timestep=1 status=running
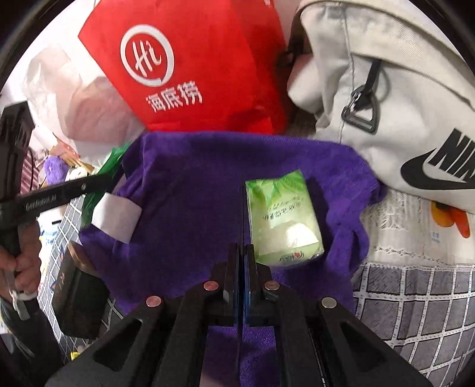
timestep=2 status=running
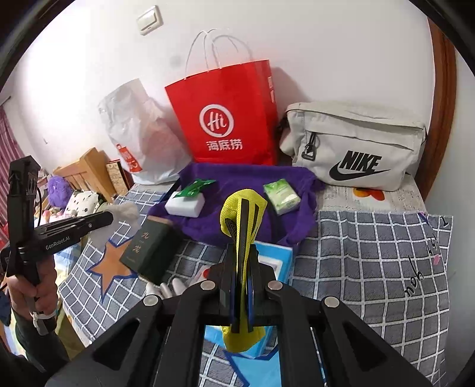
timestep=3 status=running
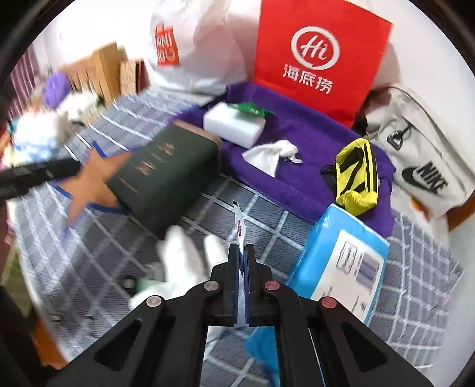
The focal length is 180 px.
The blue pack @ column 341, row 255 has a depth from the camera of 138 mm.
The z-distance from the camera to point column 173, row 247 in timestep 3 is 158 mm.
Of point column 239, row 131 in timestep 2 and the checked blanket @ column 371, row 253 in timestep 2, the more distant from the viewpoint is point column 239, row 131 in timestep 2.
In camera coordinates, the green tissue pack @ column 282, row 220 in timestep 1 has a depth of 131 mm.
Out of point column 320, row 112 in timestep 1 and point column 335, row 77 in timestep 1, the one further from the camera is point column 320, row 112 in timestep 1.
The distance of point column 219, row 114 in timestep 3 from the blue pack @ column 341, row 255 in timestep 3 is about 237 mm.
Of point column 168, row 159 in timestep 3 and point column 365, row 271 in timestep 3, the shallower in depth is point column 365, row 271 in timestep 3.
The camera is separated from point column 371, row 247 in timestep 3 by 142 mm.
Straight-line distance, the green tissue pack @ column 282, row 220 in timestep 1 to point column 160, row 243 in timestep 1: 137 mm.
